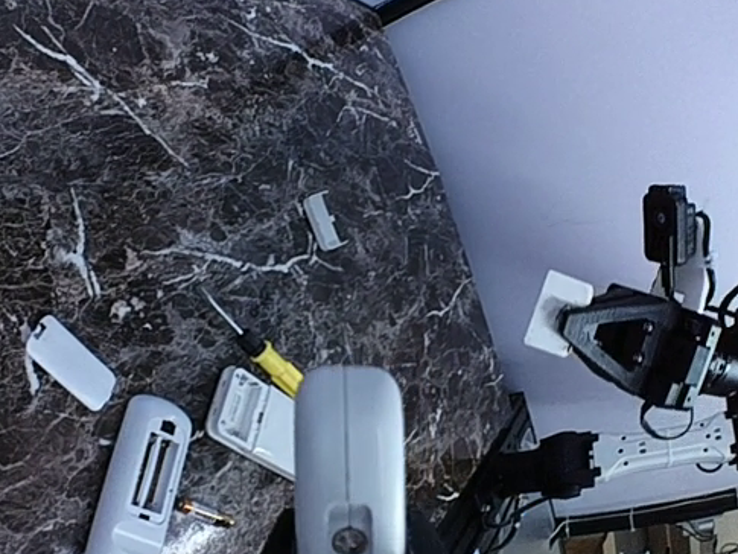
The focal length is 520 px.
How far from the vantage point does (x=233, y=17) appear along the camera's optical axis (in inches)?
18.46

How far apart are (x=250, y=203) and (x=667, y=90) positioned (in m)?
0.663

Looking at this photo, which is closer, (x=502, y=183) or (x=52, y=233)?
(x=52, y=233)

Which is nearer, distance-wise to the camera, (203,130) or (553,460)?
(203,130)

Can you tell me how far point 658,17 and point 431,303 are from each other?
0.579 m

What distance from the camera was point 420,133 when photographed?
31.79 inches

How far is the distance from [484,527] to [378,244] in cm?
40.2

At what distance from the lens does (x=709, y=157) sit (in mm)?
675

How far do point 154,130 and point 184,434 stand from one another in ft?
0.722

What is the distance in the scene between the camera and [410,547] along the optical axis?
0.078 m

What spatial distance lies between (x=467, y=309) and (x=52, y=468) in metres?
0.623

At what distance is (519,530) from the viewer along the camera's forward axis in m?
0.732

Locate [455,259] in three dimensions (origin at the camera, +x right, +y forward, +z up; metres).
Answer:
(0.130, 0.778, 0.026)

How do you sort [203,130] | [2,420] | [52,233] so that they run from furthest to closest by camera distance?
[203,130]
[52,233]
[2,420]

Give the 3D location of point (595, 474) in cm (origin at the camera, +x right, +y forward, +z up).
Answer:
(29.3, 60.0, -25.5)

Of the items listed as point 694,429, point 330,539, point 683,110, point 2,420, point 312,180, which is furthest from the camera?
point 683,110

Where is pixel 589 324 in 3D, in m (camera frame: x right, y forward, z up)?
(0.133, 0.296, -0.030)

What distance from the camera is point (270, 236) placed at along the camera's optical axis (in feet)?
1.442

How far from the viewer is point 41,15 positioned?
0.926 feet

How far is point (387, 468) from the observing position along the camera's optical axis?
0.239 ft

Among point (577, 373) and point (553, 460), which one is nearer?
point (553, 460)

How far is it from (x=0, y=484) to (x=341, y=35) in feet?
2.138

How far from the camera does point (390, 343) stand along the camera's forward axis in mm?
559
